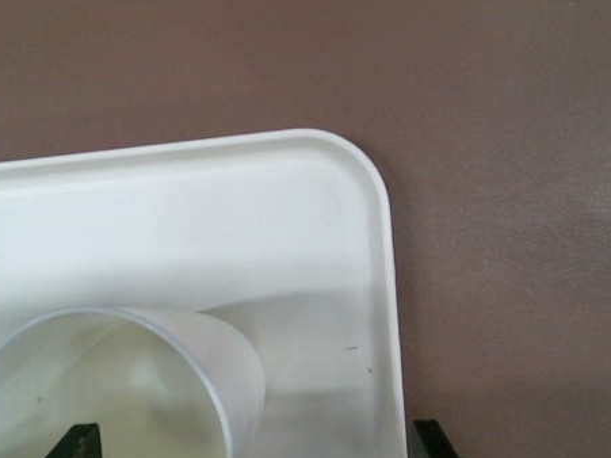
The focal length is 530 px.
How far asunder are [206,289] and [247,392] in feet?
0.175

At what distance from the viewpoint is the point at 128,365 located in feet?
0.673

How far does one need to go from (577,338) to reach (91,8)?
0.244m

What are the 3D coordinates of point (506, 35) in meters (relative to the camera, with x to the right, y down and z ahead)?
(0.078, -0.075, 0.206)

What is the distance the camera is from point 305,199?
209 millimetres

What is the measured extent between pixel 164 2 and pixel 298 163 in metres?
0.095

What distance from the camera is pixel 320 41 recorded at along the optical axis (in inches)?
8.53

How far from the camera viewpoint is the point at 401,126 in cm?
21.0

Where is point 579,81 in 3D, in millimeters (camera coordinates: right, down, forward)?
(104, -56, 202)

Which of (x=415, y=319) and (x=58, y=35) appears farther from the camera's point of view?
(x=58, y=35)

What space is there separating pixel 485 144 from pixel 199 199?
0.116 metres

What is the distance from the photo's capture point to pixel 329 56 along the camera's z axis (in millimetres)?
216

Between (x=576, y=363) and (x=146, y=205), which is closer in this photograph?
(x=576, y=363)

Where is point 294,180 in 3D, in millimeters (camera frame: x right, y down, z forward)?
(-5, -19, 210)

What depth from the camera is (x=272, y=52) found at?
0.219m

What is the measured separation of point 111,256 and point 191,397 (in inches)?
2.68

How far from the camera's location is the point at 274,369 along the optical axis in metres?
0.208

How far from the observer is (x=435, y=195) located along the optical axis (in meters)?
0.206

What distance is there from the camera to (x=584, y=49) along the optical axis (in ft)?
0.663

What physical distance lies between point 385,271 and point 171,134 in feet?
0.351

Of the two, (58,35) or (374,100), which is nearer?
(374,100)
